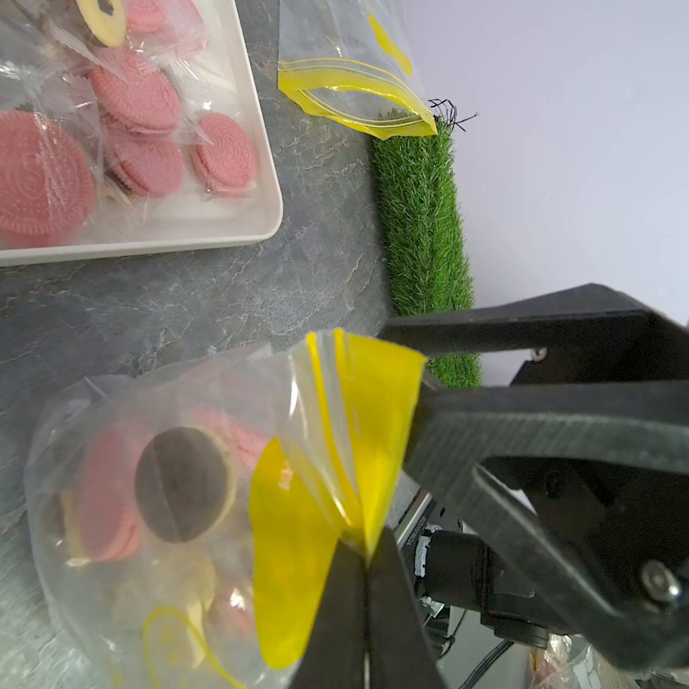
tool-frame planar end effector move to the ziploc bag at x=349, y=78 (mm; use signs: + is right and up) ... [-5, 107]
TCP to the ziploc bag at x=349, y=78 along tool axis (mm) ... 324
